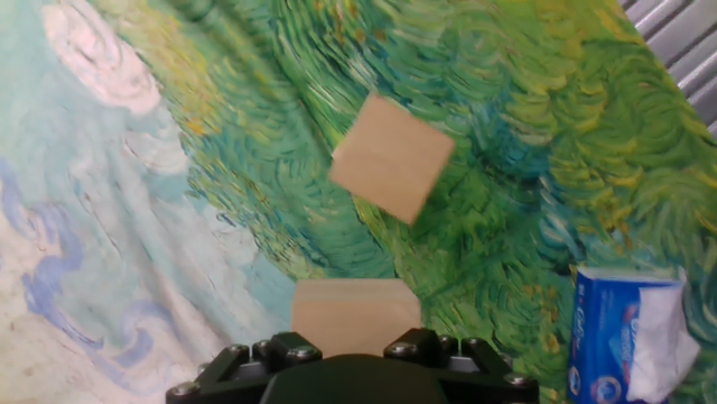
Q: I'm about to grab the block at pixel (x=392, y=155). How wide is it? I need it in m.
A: 0.061 metres
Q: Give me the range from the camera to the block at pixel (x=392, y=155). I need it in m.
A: 0.311 metres
